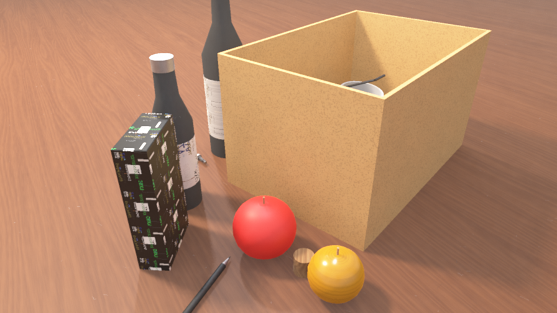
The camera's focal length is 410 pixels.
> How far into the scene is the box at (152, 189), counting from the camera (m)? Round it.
0.46 m
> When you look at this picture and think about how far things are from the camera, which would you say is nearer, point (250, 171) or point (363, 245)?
Point (363, 245)
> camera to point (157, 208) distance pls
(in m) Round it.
0.47 m
